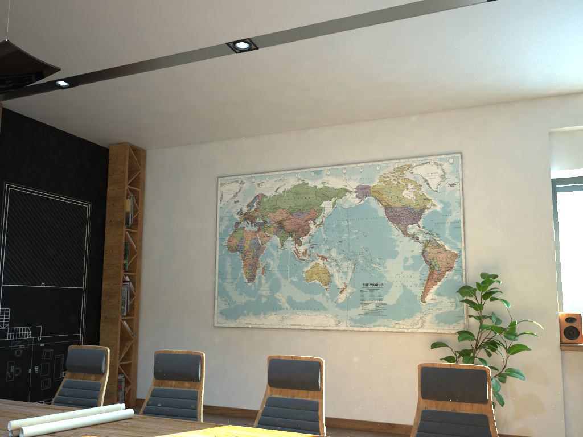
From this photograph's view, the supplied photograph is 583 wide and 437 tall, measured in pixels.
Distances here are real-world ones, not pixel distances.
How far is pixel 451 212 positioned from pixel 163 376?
12.3ft

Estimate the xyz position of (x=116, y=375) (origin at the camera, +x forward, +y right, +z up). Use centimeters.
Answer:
(678, -235, -180)

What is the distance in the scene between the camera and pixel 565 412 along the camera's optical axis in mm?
5239

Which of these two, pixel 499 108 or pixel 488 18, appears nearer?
pixel 488 18

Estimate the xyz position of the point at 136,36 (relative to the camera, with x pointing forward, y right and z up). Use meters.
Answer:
(4.32, -1.32, 1.76)

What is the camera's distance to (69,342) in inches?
263

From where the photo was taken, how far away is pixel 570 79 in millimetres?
5090

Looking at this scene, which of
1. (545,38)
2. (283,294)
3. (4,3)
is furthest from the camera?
(283,294)

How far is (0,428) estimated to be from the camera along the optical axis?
264cm

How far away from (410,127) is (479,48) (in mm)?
1643

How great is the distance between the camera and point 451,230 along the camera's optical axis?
573 centimetres

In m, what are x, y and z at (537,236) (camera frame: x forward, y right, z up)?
(5.40, 2.63, 0.05)

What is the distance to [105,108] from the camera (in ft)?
19.5

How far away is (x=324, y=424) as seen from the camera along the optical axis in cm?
303

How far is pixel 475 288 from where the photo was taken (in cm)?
516

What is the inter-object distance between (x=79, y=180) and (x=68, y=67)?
234 centimetres

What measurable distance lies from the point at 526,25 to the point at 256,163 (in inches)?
145

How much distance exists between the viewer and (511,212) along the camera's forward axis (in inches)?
218

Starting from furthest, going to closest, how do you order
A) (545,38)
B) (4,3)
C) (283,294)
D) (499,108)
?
(283,294) > (499,108) > (545,38) > (4,3)

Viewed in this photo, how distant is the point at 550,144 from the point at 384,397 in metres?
3.40

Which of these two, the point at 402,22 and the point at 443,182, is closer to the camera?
the point at 402,22

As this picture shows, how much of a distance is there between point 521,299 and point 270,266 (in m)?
2.99

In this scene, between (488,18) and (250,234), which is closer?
(488,18)
